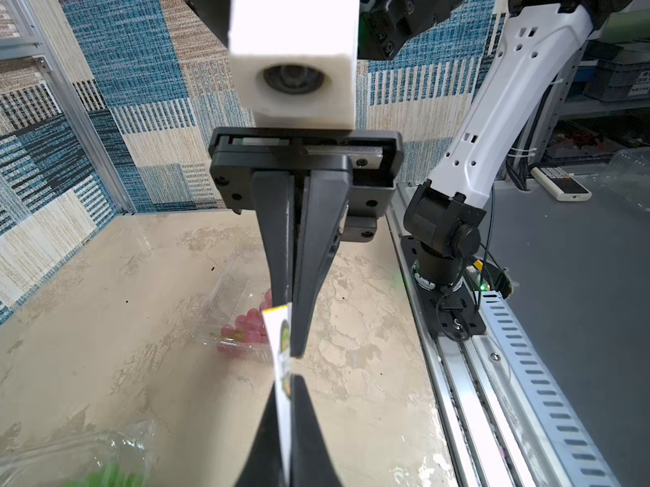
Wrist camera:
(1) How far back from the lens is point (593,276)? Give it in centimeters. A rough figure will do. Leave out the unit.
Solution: 46
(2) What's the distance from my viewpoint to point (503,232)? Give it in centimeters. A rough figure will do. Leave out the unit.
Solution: 55
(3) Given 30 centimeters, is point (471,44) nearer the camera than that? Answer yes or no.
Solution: no
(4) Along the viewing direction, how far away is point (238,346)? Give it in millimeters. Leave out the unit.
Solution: 356
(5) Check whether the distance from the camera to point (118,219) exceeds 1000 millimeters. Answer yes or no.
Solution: no
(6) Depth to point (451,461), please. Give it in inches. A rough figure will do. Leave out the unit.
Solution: 12
